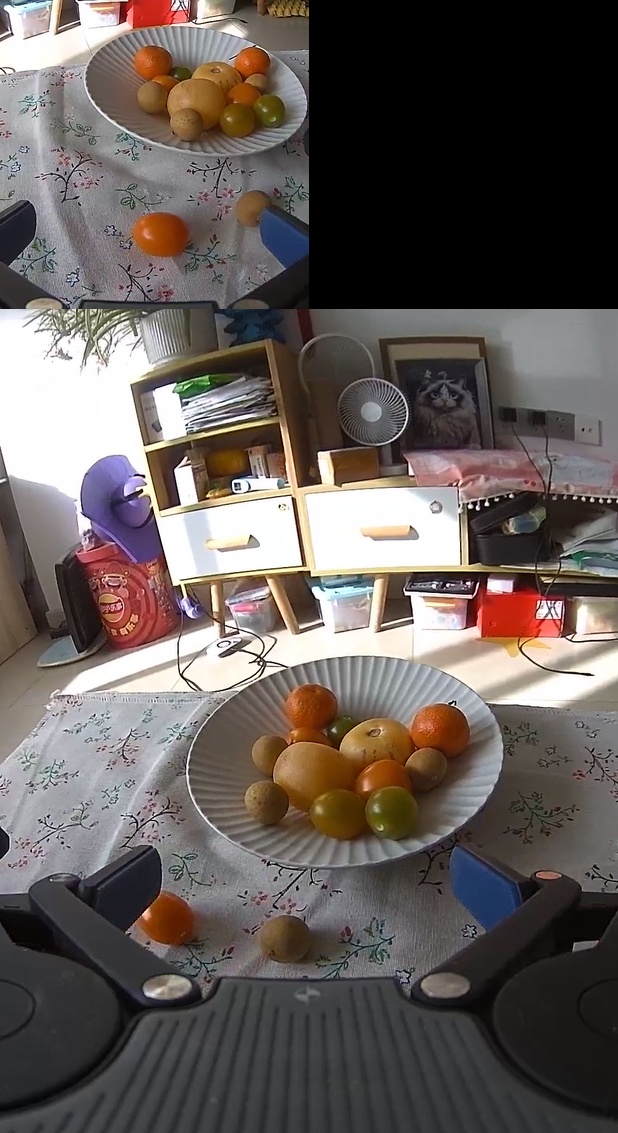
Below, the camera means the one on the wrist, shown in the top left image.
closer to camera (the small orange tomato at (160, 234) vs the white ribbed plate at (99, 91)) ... the small orange tomato
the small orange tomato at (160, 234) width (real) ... 37 millimetres
